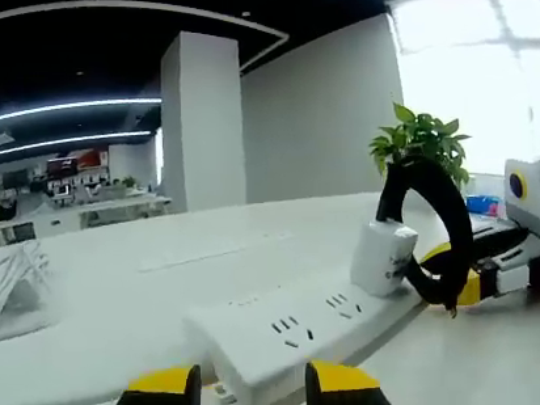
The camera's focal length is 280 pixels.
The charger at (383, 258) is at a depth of 176 mm.
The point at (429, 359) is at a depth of 132 mm.
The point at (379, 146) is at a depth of 983 mm.
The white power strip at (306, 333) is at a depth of 141 mm.
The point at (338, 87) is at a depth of 2764 mm.
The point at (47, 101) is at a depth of 3269 mm.
